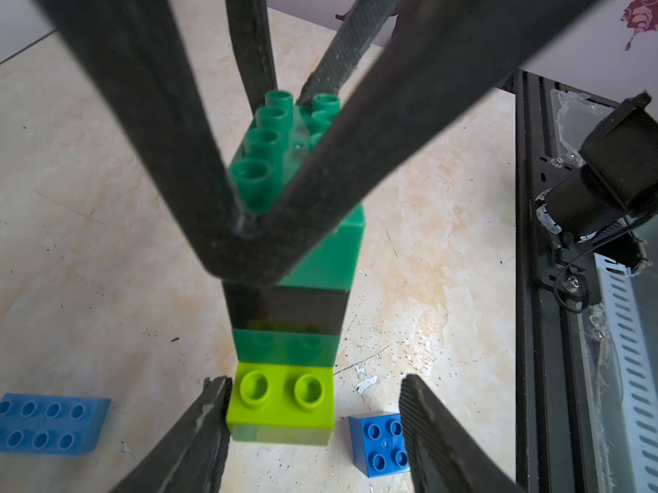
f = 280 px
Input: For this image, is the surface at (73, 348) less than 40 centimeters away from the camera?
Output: yes
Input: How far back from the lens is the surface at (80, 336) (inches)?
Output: Somewhere near 8.6 inches.
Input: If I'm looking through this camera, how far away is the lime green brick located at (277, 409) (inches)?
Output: Estimated at 3.3 inches.
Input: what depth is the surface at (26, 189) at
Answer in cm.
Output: Estimated at 26.5 centimeters.
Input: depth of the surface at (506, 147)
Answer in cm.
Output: About 42.9 centimeters.
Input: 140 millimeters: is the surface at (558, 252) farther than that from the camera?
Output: yes
